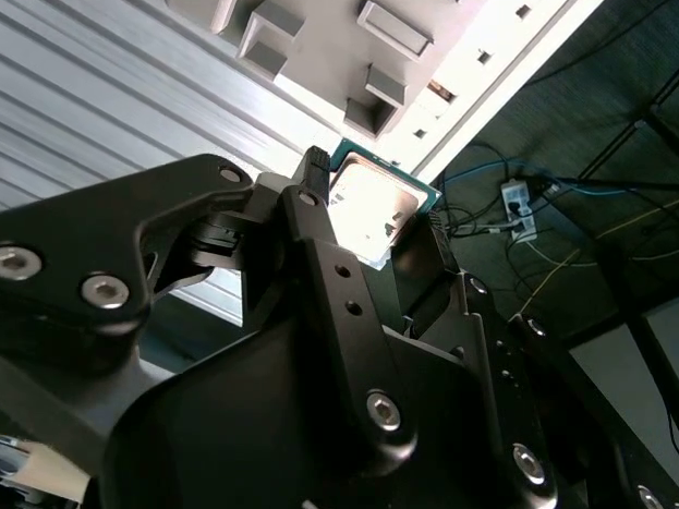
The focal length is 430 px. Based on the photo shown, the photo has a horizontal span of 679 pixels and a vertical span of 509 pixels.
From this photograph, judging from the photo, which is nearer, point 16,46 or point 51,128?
point 16,46

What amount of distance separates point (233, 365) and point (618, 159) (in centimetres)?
143.7

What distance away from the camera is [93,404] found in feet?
0.201

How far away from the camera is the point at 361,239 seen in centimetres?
15.2

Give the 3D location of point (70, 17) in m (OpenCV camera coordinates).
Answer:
(-0.226, -0.199, 0.356)

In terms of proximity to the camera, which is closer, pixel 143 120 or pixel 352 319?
pixel 352 319

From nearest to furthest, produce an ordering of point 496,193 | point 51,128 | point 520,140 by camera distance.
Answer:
point 51,128 → point 520,140 → point 496,193

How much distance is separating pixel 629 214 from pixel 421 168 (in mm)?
1250

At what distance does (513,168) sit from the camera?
1.310 m

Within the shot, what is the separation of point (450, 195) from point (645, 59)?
1.993 feet

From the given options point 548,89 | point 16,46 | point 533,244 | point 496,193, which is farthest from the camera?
point 533,244

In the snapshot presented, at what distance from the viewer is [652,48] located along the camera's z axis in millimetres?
1045

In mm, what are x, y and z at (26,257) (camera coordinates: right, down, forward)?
(-46, 0, 63)

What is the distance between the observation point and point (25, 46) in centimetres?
37.8

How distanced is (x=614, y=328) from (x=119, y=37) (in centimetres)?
183.6

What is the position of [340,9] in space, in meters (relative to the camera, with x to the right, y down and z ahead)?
(0.001, -0.184, 0.320)

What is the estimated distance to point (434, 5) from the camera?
0.310m

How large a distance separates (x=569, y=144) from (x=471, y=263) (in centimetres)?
52.5

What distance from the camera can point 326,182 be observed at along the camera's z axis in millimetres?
129

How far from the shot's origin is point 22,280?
60 mm

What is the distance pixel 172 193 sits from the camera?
3.59 inches

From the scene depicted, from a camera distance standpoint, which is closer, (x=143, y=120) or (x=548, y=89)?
(x=143, y=120)
